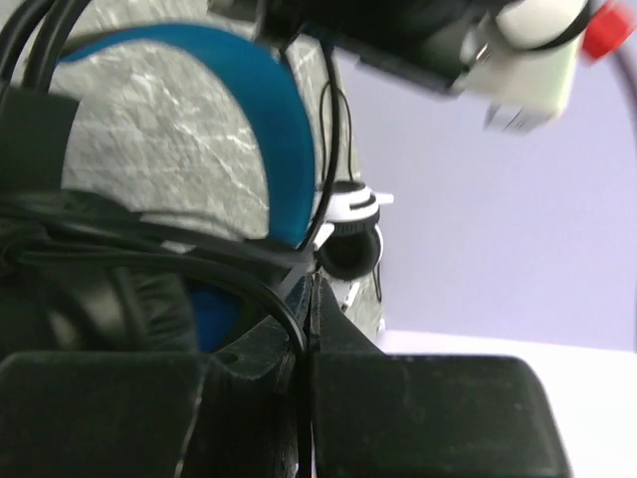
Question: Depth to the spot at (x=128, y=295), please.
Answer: 5in

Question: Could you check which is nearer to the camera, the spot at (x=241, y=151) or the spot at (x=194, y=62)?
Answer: the spot at (x=194, y=62)

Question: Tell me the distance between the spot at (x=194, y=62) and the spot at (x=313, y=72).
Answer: 10in

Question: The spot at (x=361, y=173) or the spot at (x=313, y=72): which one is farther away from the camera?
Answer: the spot at (x=361, y=173)

